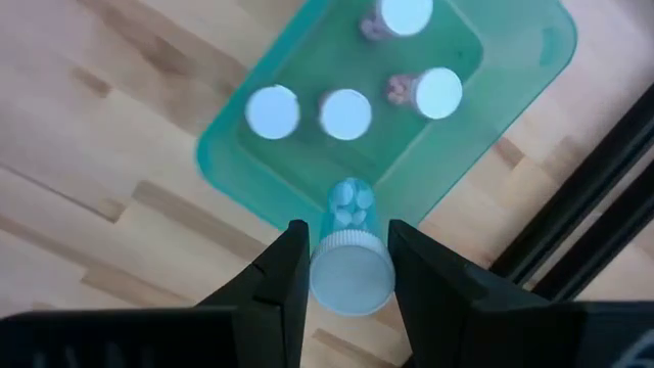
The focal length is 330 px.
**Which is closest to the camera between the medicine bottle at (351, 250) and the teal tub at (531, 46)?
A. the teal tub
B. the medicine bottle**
B

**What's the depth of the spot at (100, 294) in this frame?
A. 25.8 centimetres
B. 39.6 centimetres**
A

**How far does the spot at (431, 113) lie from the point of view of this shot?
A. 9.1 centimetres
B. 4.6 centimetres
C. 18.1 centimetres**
C

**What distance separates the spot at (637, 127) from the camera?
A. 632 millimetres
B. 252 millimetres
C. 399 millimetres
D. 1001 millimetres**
B

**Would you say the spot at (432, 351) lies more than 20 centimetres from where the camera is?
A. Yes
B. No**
B

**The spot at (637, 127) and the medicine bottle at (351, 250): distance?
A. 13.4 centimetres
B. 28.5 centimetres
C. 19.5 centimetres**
B

